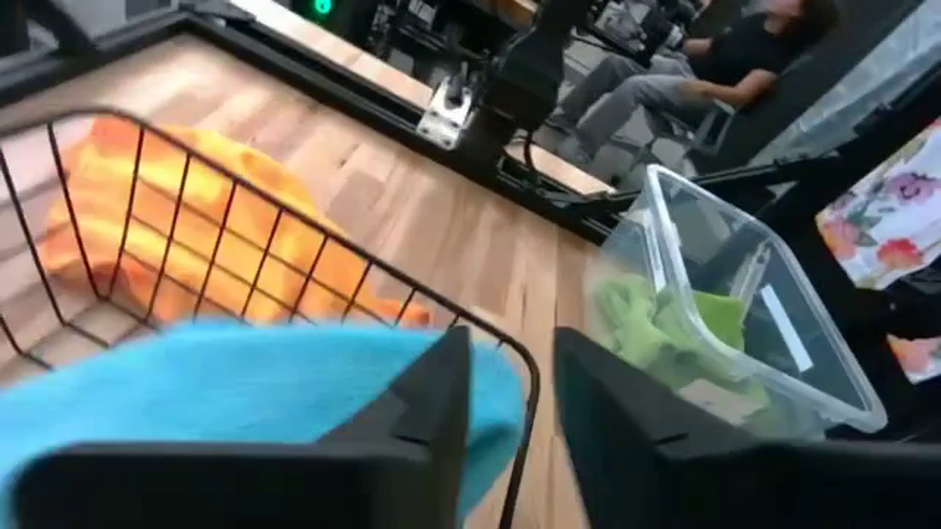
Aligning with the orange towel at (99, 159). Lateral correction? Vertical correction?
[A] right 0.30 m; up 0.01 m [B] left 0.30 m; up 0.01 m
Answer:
[B] left 0.30 m; up 0.01 m
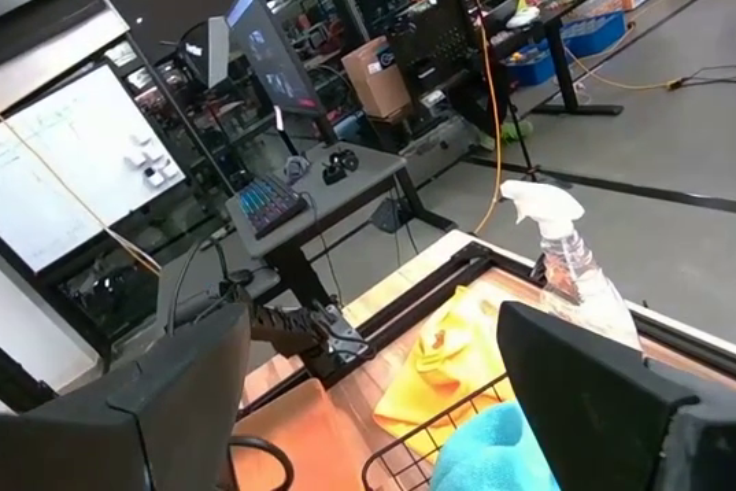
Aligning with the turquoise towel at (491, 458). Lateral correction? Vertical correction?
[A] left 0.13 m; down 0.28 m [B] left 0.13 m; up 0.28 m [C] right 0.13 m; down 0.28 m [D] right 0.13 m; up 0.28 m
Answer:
[C] right 0.13 m; down 0.28 m
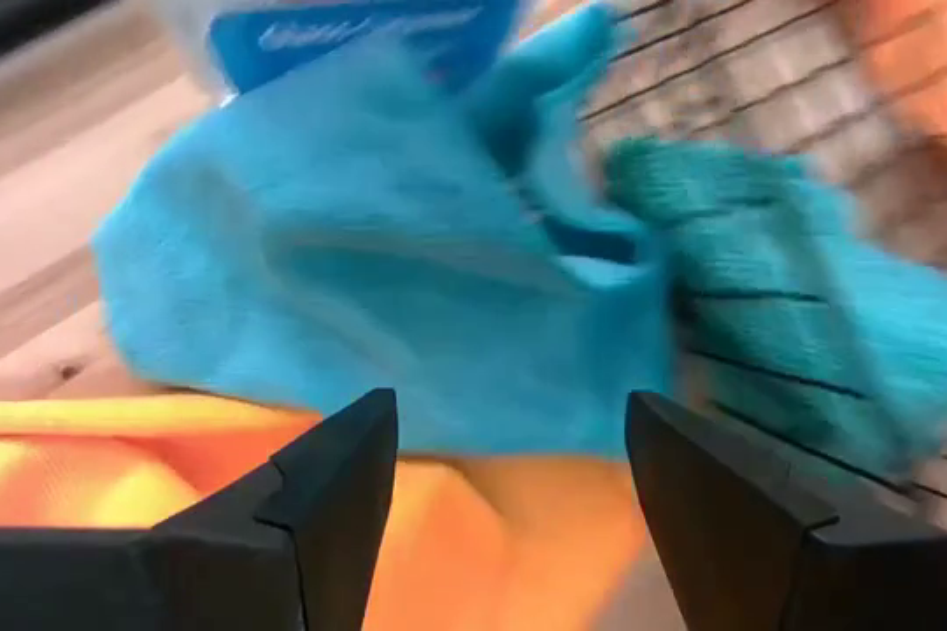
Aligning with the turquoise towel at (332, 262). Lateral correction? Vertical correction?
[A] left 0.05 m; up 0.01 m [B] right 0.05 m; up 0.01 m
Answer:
[A] left 0.05 m; up 0.01 m
